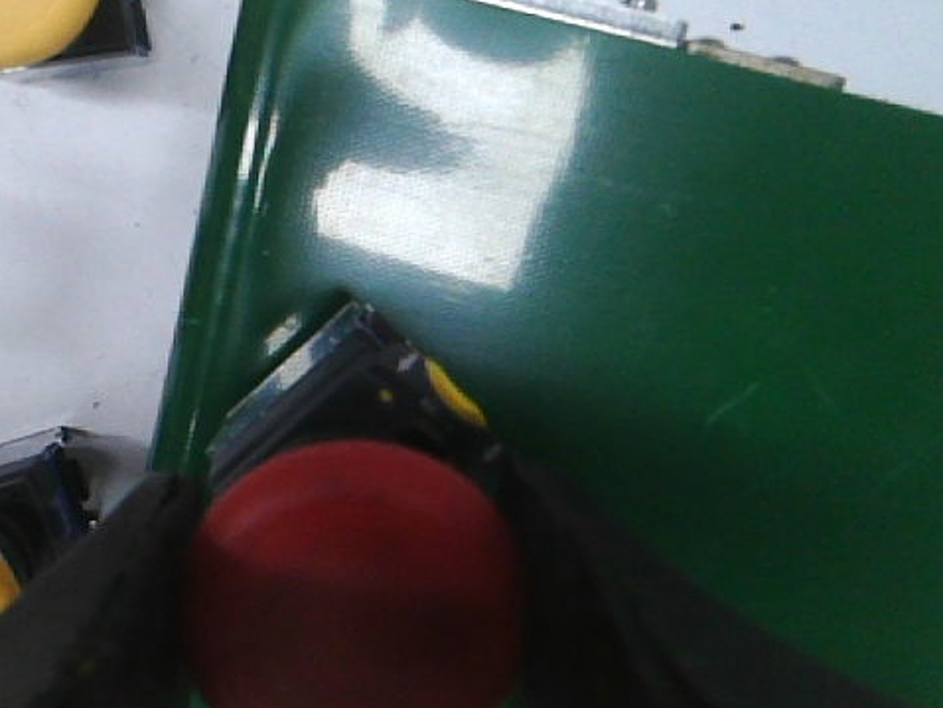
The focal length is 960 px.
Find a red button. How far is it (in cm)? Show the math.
Position in the image: (356, 566)
Endpoints: (188, 608), (521, 608)
Size in the image = 521 - 188 = 333 px
Real size ≈ 3.9 cm
Depth = focal length * real size / size in the image = 960 * 3.9 / 333 = 11.2 cm
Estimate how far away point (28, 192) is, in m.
0.24
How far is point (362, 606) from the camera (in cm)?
10.8
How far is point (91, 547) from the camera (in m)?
0.10
